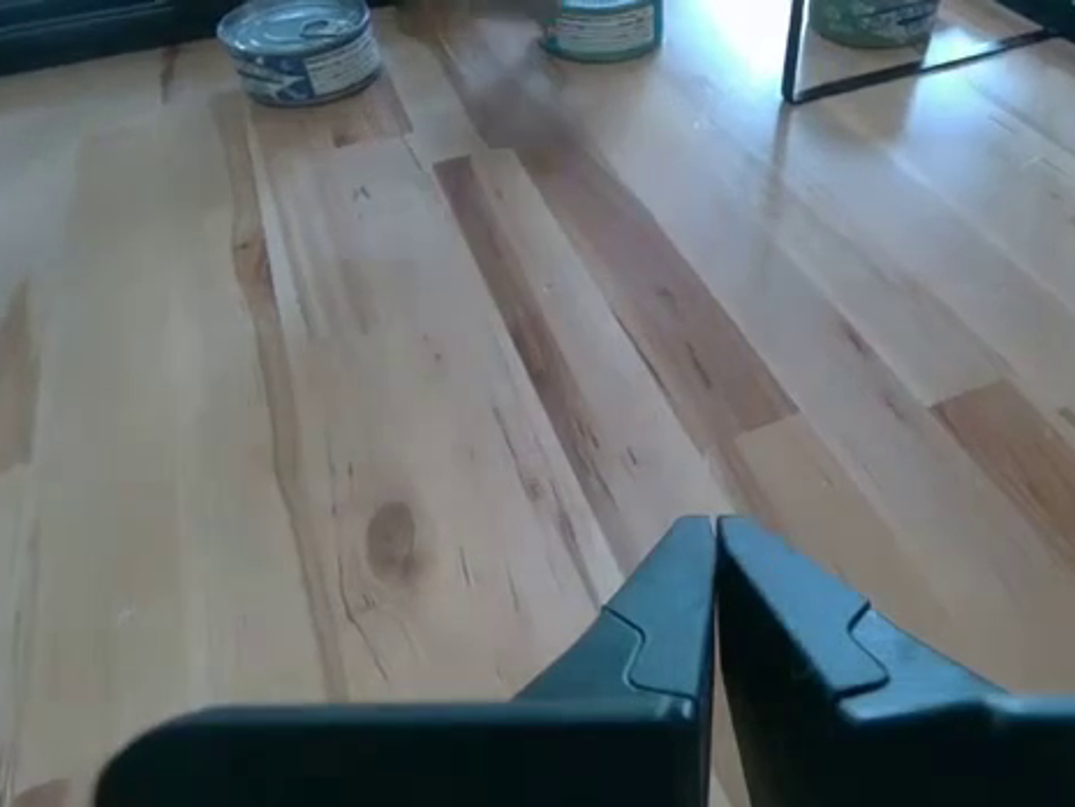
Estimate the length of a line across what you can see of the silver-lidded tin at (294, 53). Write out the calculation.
Real size ≈ 8.0 cm
Edge pixels: (230, 53), (377, 53)
Size in pixels = 377 - 230 = 147 px
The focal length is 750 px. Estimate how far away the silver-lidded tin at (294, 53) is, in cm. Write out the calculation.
Distance from the camera = focal length * real size / size in pixels = 750 * 8.0 / 147 = 40.8 cm
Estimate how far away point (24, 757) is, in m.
0.208
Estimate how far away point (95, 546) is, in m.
0.250
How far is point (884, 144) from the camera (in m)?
0.404
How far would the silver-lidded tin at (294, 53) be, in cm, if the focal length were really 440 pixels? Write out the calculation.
Distance from the camera = focal length * real size / size in pixels = 440 * 8.0 / 147 = 23.9 cm
